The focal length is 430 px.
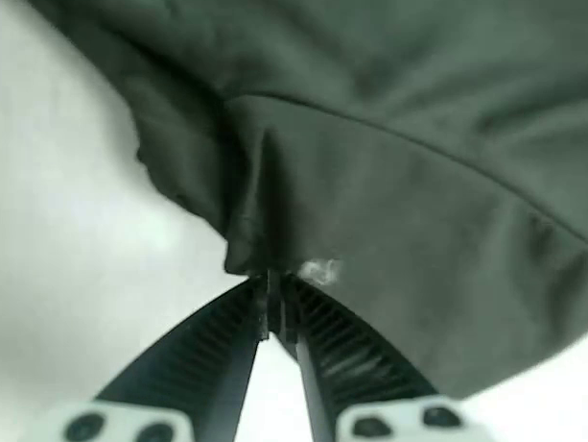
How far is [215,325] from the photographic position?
0.344 ft

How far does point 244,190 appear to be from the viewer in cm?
13.8

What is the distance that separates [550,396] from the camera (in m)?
0.161

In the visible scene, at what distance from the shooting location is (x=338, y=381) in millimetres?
87

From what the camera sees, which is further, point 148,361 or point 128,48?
point 128,48

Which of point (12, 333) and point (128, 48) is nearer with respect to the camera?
point (128, 48)

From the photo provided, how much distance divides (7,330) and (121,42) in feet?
0.344

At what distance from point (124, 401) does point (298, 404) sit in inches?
3.69

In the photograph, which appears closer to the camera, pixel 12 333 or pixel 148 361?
pixel 148 361

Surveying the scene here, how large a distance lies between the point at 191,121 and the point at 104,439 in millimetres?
93

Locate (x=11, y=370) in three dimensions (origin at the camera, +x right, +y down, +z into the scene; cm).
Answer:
(-10.1, 5.3, 15.6)

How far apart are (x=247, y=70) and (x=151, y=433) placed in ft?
0.332

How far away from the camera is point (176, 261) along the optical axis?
0.478 feet

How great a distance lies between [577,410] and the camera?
0.163 meters

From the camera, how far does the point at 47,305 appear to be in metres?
0.149

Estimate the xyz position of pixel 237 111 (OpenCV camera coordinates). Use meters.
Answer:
(-0.017, -0.034, 0.134)

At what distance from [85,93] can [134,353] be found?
88 mm

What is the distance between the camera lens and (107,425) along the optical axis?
0.232 ft

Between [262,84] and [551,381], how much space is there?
14.9cm

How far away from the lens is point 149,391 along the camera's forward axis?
0.272ft

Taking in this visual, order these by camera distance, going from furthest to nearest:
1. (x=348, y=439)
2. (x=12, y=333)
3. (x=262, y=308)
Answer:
(x=12, y=333), (x=262, y=308), (x=348, y=439)

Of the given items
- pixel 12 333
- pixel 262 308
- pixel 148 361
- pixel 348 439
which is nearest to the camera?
pixel 348 439

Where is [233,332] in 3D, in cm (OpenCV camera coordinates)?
(-1.4, 2.7, 10.3)
